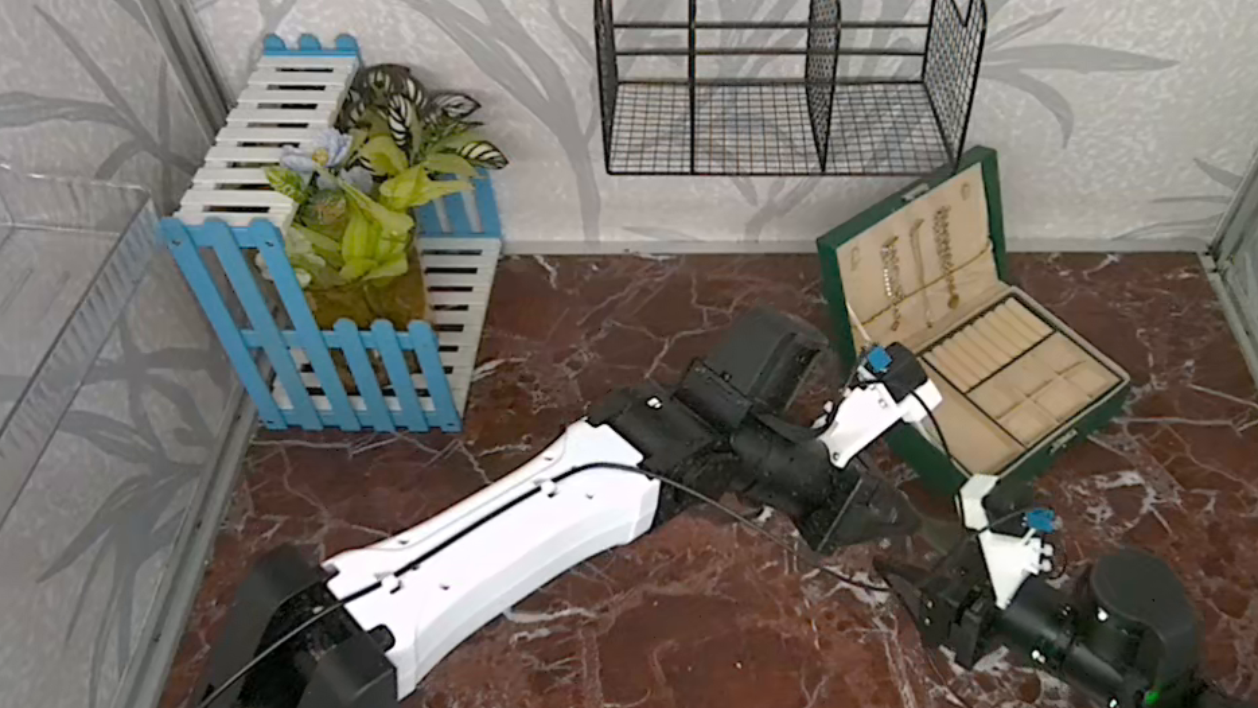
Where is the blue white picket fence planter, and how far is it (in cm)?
(230, 244), 86.7 cm
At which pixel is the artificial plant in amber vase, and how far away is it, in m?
(358, 197), 0.904 m
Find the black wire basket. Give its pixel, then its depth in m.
(716, 59), 1.065 m
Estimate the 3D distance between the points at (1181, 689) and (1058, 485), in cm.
36.5
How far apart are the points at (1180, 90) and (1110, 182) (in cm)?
13.7
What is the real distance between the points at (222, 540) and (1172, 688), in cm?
85.7
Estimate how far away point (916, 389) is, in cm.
69.3
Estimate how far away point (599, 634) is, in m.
0.92
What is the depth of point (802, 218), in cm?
125.0
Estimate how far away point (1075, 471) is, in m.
1.03
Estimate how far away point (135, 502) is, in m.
0.97
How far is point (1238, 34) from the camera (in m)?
1.05
